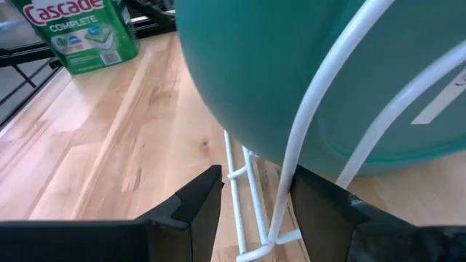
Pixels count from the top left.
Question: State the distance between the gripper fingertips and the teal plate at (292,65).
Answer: 51 mm

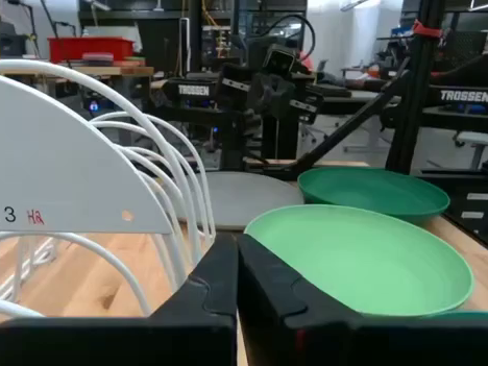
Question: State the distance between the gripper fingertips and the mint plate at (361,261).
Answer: 347 mm

